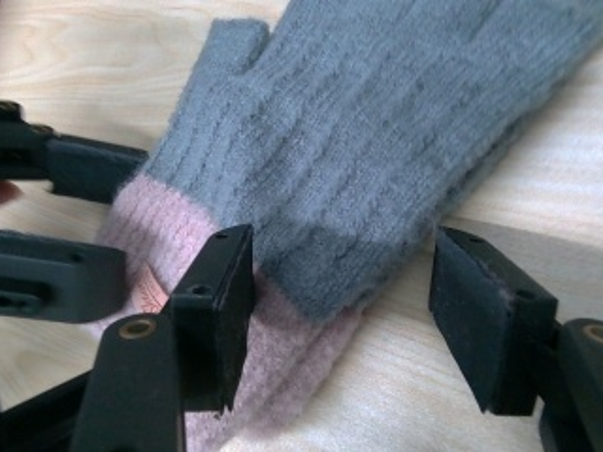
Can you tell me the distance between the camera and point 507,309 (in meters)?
0.064

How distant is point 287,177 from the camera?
0.122 metres

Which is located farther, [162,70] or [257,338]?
[162,70]

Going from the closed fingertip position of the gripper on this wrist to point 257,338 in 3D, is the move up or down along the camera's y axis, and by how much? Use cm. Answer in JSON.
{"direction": "down", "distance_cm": 2.4}

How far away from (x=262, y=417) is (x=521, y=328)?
8.2cm

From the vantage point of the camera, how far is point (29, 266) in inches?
4.15

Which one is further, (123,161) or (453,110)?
(123,161)

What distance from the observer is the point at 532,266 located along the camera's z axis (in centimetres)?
10.2

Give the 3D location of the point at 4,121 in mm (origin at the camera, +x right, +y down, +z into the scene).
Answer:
(-113, -40, 155)

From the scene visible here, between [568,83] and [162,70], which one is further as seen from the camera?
[162,70]

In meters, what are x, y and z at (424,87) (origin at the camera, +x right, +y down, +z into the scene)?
(0.035, -0.039, 0.115)

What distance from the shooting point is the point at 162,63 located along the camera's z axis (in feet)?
0.649

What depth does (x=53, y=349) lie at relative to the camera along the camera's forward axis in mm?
194

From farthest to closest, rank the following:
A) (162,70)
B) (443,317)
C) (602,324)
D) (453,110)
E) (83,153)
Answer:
(162,70), (83,153), (453,110), (443,317), (602,324)

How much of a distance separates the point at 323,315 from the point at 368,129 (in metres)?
0.054

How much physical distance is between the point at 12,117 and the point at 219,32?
3.46 inches

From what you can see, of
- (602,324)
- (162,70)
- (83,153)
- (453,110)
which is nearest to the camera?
(602,324)

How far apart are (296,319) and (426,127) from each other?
6.4 cm

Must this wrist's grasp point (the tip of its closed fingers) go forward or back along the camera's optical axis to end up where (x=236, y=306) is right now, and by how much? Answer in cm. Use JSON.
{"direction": "back", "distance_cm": 3.2}

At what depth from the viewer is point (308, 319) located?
113 mm

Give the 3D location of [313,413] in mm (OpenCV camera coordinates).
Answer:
(4, 57, 123)

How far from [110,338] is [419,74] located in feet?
0.335

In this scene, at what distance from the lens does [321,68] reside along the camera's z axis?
4.99 inches

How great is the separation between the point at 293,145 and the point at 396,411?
0.265 ft

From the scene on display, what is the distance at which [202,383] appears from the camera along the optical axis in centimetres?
7.1

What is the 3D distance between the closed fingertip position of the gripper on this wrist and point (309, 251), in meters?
0.008

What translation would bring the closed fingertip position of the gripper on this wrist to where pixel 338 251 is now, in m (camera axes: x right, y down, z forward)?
(0.001, 0.001, 0.002)
